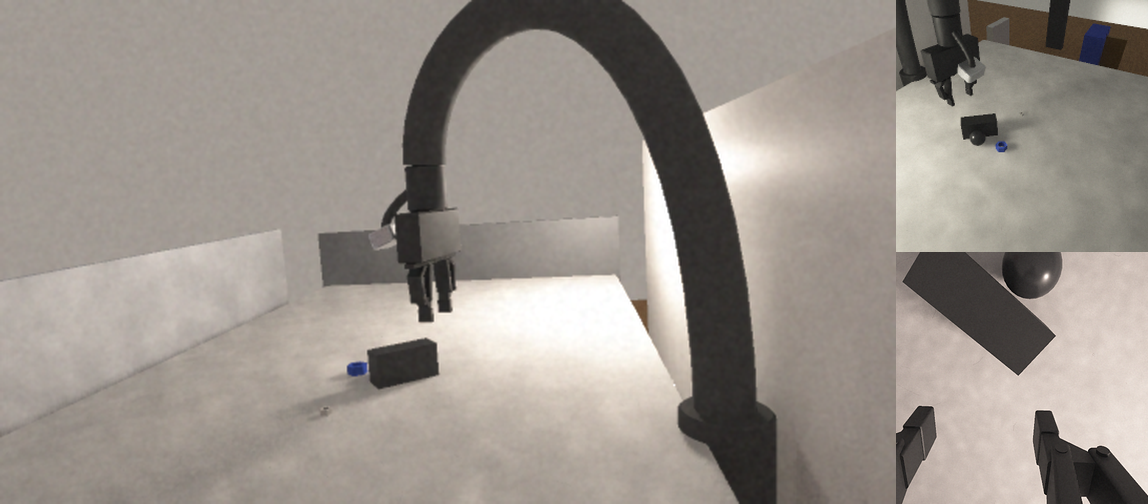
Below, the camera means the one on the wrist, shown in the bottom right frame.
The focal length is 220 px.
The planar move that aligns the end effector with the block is 0.01 m left and 0.06 m up.
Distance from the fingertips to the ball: 0.09 m.
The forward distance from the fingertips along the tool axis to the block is 0.04 m.
